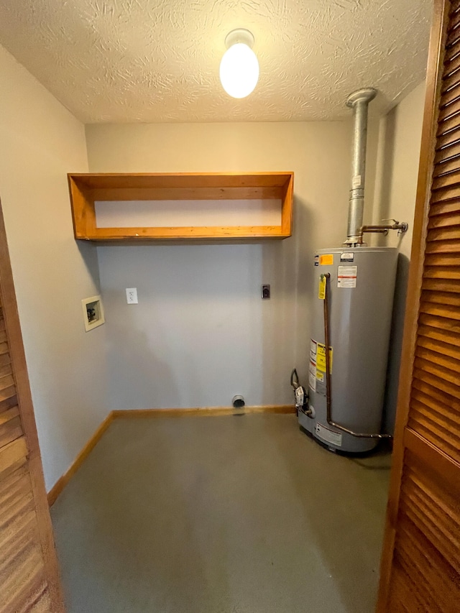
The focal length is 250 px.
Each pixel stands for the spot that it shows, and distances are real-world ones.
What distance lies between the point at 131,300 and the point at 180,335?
19.6 inches

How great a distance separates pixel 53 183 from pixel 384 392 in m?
2.62

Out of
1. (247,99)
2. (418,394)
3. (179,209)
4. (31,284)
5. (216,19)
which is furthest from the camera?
(179,209)

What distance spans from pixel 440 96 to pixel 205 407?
2302 millimetres

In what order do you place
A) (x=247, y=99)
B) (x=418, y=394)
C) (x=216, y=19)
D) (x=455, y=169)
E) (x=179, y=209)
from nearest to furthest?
(x=455, y=169) → (x=418, y=394) → (x=216, y=19) → (x=247, y=99) → (x=179, y=209)

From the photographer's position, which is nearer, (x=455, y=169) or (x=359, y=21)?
(x=455, y=169)

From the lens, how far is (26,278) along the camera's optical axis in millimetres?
1275

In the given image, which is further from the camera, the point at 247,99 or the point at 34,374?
the point at 247,99

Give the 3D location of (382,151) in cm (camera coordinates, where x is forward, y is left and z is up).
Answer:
(183, -113, 115)

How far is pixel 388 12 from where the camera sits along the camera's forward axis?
103cm

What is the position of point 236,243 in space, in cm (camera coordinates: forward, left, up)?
(201, -5, 51)

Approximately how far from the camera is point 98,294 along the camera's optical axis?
6.65ft

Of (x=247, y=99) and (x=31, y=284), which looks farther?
(x=247, y=99)

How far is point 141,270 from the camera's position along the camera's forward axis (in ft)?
6.72

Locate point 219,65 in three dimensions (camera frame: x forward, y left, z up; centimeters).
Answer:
(127, 5, 124)

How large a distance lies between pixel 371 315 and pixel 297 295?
628mm

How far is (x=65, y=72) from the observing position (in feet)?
4.33

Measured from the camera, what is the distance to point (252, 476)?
160cm

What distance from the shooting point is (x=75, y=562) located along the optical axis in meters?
1.14

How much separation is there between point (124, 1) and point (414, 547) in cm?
212

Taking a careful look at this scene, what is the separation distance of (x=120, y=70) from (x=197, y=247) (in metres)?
1.09

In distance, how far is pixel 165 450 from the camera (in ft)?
6.02

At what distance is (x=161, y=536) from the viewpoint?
125 cm
